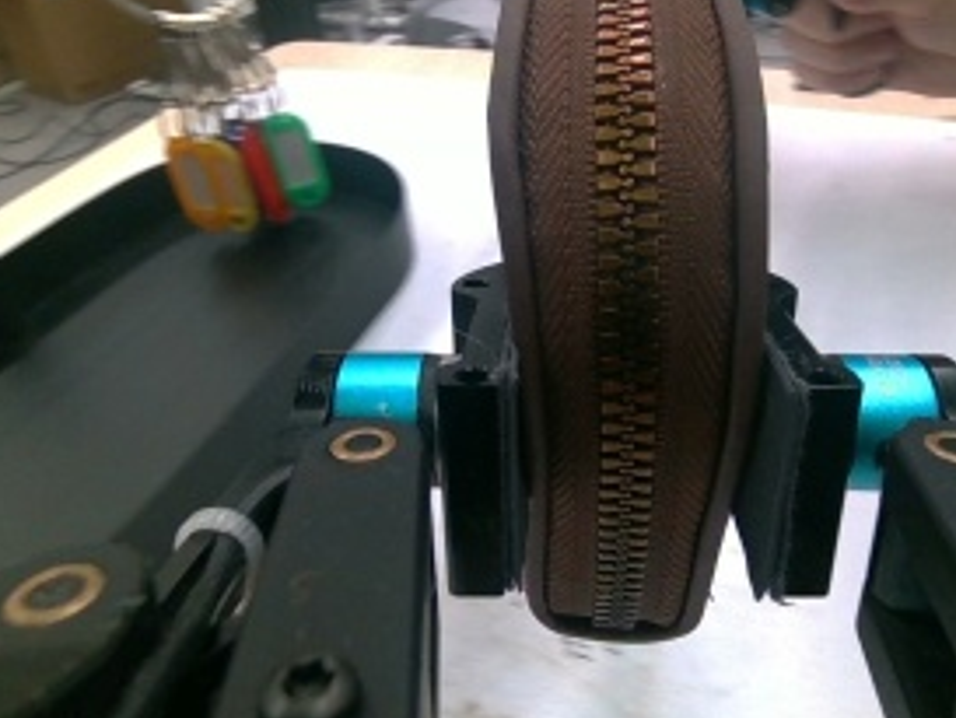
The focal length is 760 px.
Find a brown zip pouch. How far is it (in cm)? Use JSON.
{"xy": [625, 99], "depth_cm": 7.4}
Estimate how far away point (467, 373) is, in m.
0.08
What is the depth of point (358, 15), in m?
2.47
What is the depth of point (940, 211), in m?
0.37
